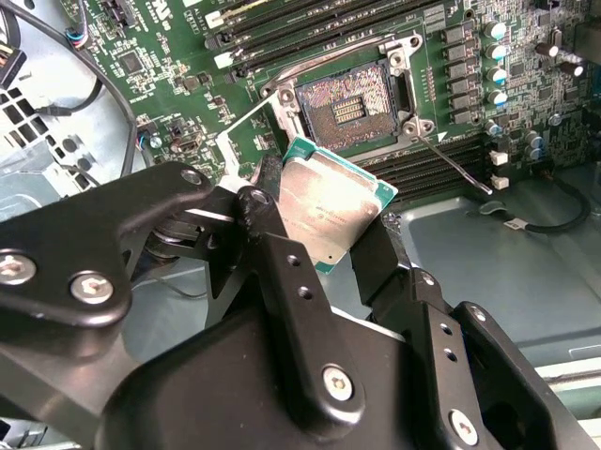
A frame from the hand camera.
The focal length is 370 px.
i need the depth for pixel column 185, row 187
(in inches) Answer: 3.9 in.
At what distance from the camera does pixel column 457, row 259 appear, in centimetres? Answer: 24.3 cm.
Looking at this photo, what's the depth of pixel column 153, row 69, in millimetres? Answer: 232 mm.
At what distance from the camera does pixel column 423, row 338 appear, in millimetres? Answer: 90 mm.
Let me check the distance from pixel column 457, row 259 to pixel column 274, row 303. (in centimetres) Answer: 19.8 cm.
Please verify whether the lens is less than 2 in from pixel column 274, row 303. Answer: No.
